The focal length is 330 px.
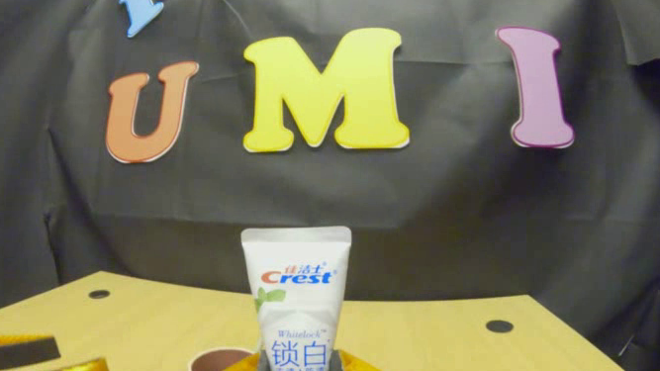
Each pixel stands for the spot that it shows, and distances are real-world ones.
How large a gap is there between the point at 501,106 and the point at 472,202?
0.23m

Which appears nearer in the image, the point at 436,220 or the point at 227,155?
the point at 436,220

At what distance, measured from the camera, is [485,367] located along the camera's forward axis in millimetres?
341

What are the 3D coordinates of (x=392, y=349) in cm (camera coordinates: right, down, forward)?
(10.1, 28.3, 41.9)

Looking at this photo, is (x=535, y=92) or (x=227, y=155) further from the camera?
(x=227, y=155)

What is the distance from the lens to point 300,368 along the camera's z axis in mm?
113

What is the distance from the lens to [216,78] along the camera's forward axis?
72.4cm

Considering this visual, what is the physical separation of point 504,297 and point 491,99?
0.48 metres

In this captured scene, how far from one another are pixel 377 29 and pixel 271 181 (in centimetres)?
47.9

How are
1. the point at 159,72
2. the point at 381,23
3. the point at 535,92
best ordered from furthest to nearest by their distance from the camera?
the point at 159,72 > the point at 381,23 > the point at 535,92

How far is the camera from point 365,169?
2.064 ft

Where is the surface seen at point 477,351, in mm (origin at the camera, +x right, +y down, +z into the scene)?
(238, 286, 388)

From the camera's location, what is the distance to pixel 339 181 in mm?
632

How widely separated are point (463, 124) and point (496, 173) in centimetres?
12.8

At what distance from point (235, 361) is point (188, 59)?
0.83 metres

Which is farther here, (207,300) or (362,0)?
(362,0)

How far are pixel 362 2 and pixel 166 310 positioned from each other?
0.93 m

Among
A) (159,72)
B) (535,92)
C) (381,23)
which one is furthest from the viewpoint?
(159,72)

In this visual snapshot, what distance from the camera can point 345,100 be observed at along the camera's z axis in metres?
0.66

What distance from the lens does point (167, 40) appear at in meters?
0.79

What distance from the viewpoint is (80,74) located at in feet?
2.69

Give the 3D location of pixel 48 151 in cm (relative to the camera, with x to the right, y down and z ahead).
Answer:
(-98.4, -16.8, 77.5)

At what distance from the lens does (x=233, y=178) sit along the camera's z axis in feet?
2.17
